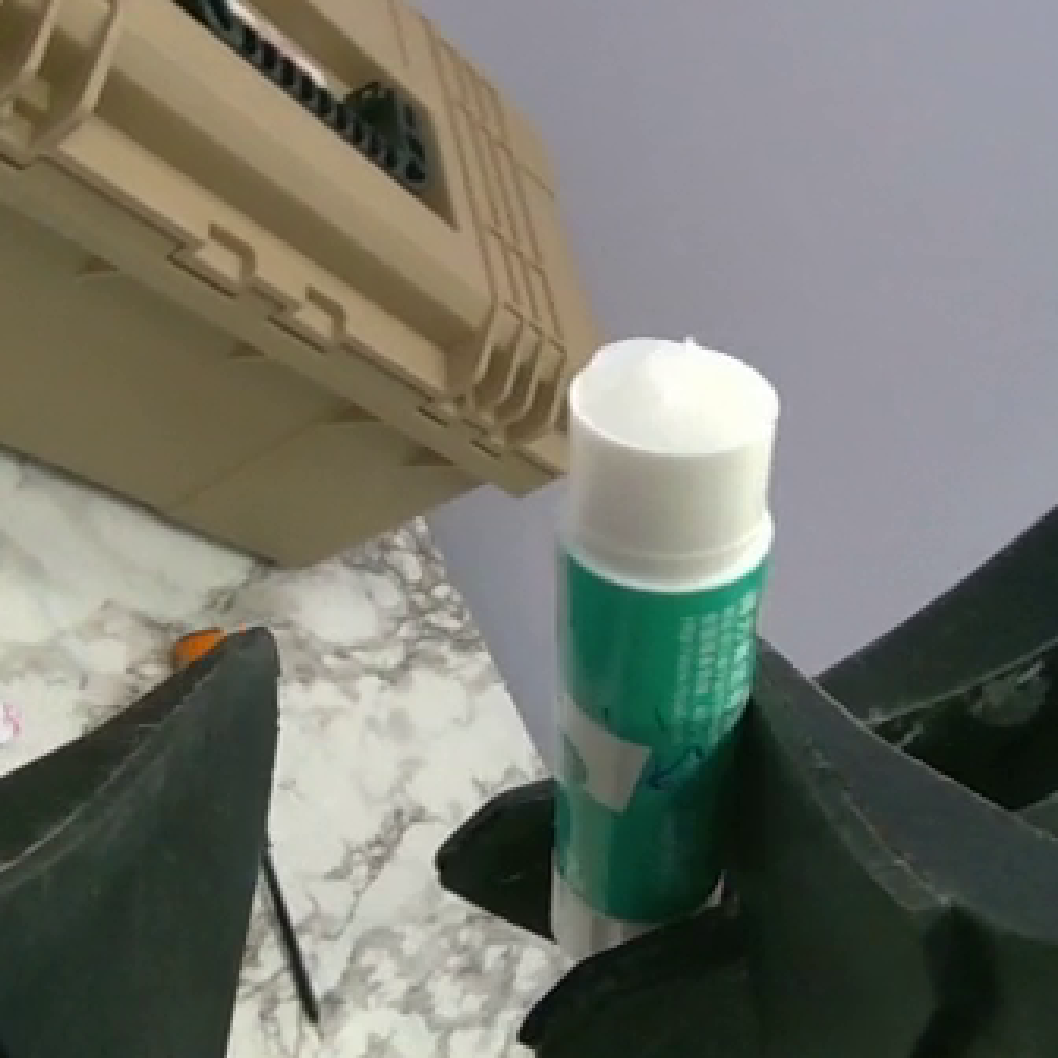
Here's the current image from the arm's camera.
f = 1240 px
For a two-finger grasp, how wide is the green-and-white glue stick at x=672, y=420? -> 1.8 cm
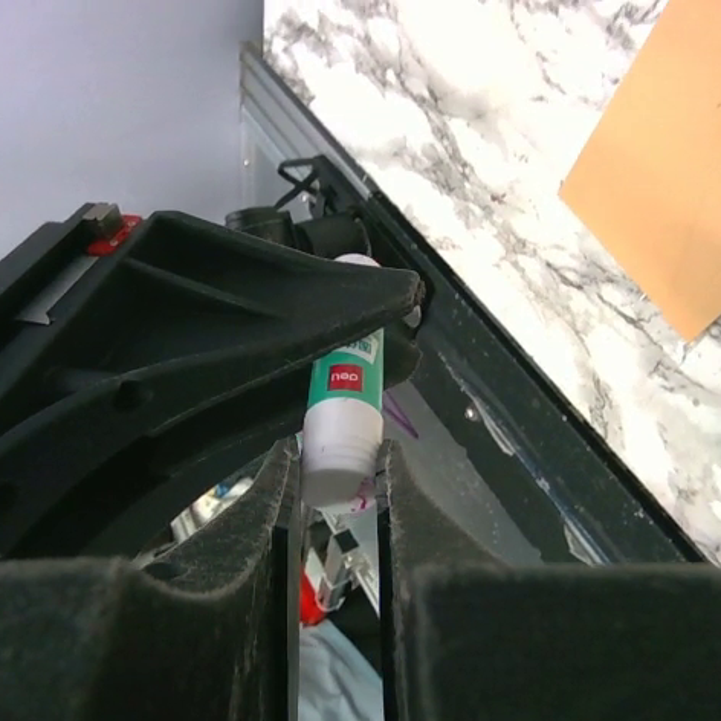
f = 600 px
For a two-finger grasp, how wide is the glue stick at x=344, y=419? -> 1.9 cm
